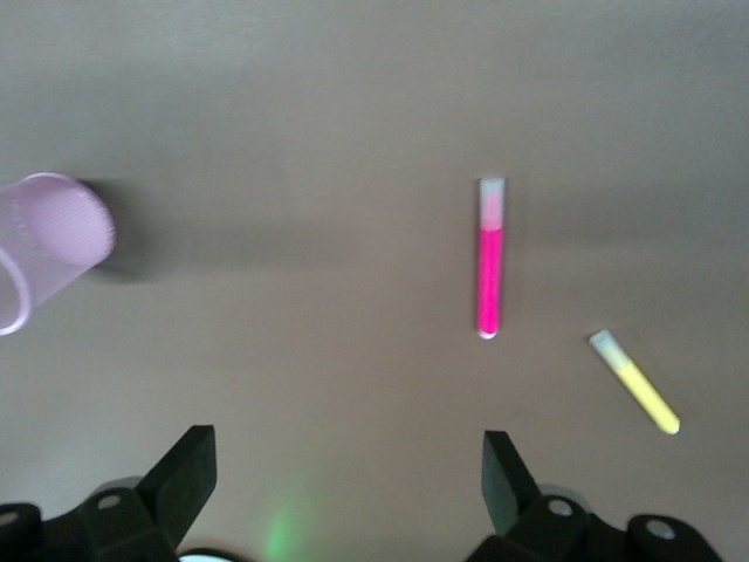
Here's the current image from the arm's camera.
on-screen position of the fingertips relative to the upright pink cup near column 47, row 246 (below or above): below
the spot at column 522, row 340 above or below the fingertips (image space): above
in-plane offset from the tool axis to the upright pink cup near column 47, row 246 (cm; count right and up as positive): (-22, 8)
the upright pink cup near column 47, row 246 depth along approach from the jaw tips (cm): 15
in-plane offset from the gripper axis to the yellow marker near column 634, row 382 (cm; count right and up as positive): (23, -4)
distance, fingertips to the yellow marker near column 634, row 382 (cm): 32
